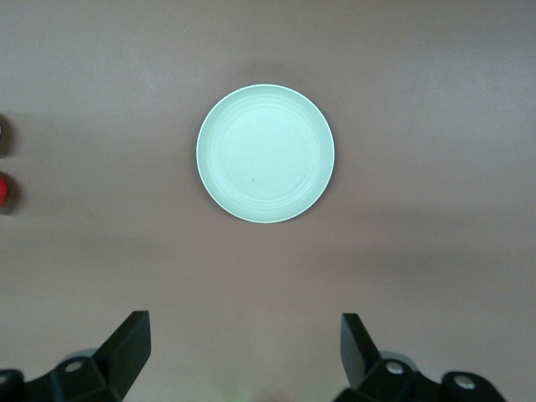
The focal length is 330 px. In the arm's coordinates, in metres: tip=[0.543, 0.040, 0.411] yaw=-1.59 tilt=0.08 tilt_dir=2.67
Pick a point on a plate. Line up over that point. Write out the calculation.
Plate: pixel (266, 148)
Where the gripper would land: (270, 192)
Gap right in the picture ≈ -0.005 m
Gap up in the picture ≈ 0.075 m
Picture right, in the arm's axes = (cos(yaw), sin(yaw)) = (cos(-1.59), sin(-1.59)) = (-0.019, -1.000)
Picture up, in the arm's axes = (-sin(yaw), cos(yaw)) = (1.000, -0.019)
Move = gap right × picture right + gap up × picture up = -0.005 × (-0.019, -1.000) + 0.075 × (1.000, -0.019) = (0.075, 0.004) m
Target = tip + move = (0.543, 0.040) + (0.075, 0.004) = (0.618, 0.044) m
Length of the move = √(0.075² + 0.004²) = 0.075 m
Lined up already (within 0.02 m)? 0.075 ≥ 0.02, so no
